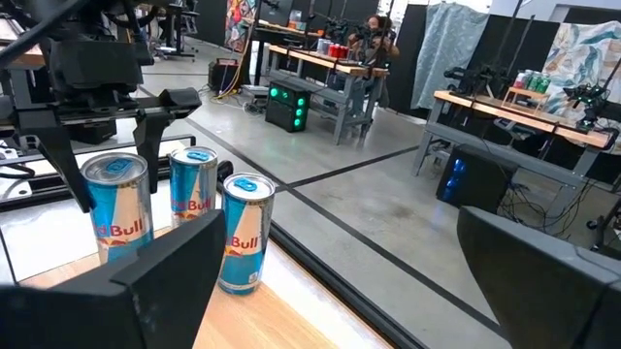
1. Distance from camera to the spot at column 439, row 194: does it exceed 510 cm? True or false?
False
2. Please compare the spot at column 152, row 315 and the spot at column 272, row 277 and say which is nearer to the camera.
The spot at column 152, row 315 is closer.
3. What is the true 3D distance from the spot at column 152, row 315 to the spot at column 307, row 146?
That's roughly 326 cm.
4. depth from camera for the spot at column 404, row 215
Looks like 235 cm.
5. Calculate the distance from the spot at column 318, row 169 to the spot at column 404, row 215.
Around 88 cm, point to point.
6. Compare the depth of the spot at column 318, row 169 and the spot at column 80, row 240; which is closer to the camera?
That would be the spot at column 80, row 240.
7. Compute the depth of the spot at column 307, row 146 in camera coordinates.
About 331 cm.
